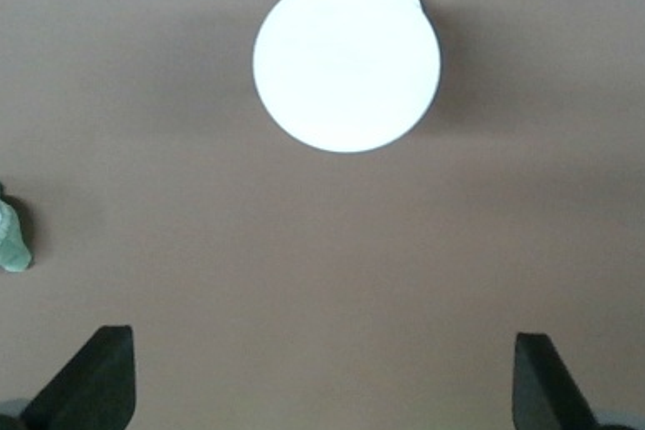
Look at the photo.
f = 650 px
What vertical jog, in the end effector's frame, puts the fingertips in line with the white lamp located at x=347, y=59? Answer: Up 3 in.
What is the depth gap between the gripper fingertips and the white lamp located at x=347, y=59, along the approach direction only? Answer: 10 in.
